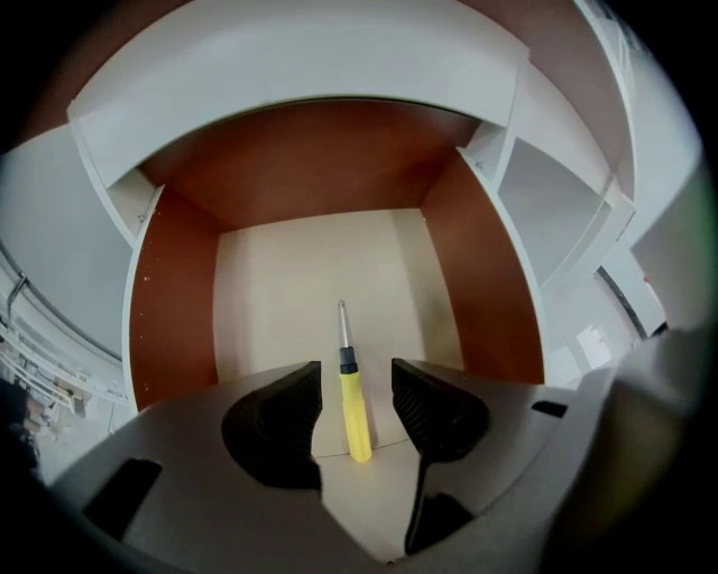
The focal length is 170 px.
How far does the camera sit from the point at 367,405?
14.5 centimetres

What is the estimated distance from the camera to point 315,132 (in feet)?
0.330

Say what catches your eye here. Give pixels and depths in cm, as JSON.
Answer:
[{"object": "screwdriver", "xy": [352, 391], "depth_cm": 13.5}]

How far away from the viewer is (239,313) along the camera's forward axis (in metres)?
0.156

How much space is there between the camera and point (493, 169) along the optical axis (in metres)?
0.103

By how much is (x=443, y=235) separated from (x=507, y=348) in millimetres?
129

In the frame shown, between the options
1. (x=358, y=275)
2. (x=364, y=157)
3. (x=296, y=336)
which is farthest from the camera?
(x=358, y=275)

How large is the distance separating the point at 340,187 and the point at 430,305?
0.520 feet

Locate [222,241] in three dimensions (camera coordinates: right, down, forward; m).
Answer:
(-0.166, -0.051, 0.174)

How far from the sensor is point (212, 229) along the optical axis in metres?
0.161

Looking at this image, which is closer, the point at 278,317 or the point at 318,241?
the point at 278,317

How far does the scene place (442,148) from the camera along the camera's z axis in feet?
0.400

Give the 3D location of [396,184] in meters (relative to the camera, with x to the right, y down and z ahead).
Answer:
(0.043, -0.107, 0.166)

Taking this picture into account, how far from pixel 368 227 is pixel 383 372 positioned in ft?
0.528

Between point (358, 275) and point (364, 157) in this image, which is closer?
point (364, 157)

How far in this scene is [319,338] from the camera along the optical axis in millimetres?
158

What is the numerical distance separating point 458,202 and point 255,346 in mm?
245

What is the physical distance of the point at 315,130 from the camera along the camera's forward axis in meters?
0.098
